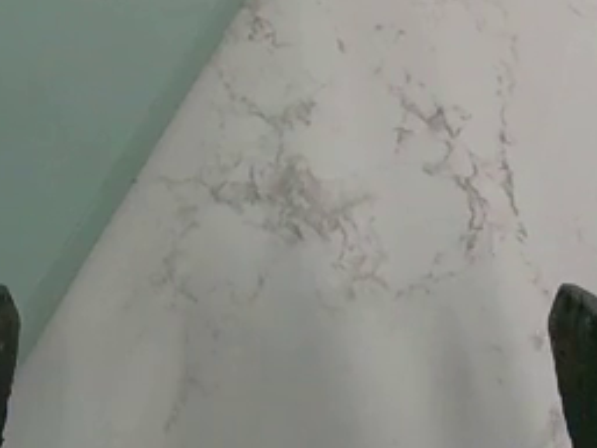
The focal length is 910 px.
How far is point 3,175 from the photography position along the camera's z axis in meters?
0.18

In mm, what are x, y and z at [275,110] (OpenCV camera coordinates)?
(-6, -31, 249)

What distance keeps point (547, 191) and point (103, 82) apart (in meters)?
0.12

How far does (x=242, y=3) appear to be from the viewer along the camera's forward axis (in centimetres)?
26.6

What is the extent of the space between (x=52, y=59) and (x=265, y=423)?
94mm

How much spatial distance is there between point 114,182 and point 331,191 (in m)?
0.06

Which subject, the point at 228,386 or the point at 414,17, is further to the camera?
the point at 414,17

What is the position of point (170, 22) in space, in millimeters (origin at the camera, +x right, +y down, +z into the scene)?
(-32, -50, 224)

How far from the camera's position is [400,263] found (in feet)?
0.75

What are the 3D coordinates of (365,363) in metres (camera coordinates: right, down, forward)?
(0.016, 0.033, 0.216)

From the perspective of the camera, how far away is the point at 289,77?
25.4cm

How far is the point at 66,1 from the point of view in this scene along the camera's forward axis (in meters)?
0.17

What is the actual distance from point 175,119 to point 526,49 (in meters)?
0.10

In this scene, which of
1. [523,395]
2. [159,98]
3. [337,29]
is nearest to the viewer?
[523,395]

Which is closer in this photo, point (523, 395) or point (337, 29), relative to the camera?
point (523, 395)

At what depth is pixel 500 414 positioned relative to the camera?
21.0 cm

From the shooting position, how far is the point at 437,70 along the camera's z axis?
255 millimetres

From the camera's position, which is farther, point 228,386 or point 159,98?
point 159,98

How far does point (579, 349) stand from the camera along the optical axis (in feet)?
0.45

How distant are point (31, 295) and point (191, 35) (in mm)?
81

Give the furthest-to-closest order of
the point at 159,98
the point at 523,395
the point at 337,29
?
1. the point at 337,29
2. the point at 159,98
3. the point at 523,395

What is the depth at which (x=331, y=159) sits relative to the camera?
24.2 centimetres

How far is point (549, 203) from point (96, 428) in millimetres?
125
